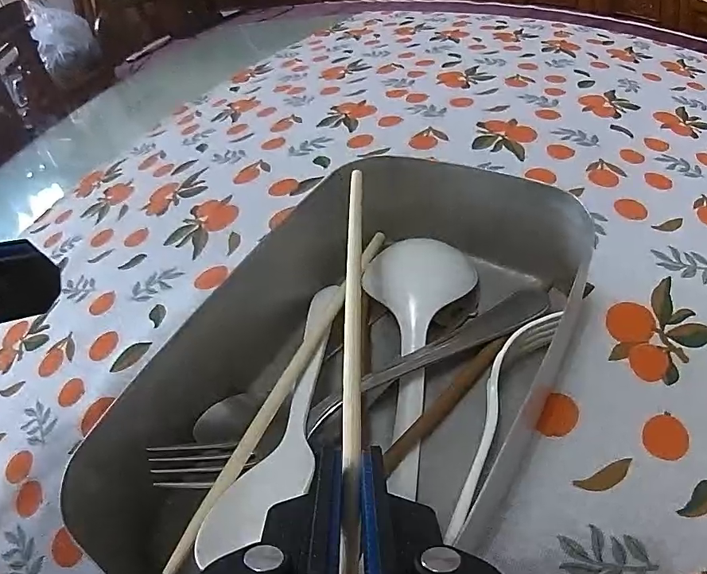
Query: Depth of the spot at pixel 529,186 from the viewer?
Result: 19.8 cm.
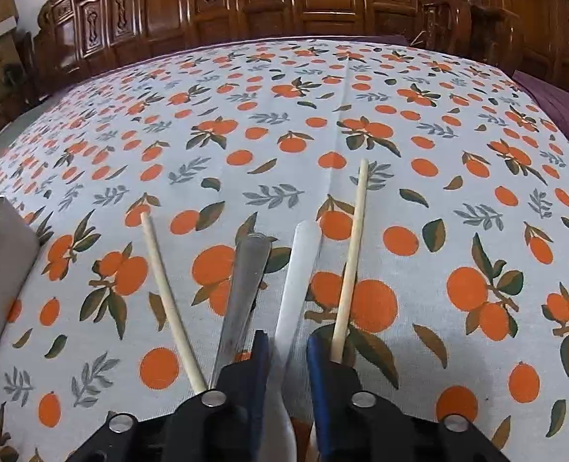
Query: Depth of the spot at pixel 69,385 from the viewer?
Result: 11.7 cm.
